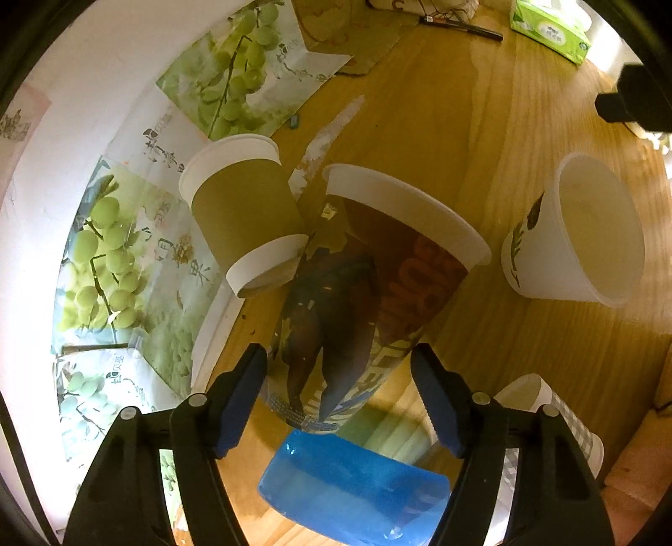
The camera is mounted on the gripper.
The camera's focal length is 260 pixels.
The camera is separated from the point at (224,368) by 7 in.
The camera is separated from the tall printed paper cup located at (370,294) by 3 in.
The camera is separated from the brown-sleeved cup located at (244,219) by 5 in.
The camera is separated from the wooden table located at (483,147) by 6 in.
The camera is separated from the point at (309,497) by 4 in.
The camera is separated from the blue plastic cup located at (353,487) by 4 in.
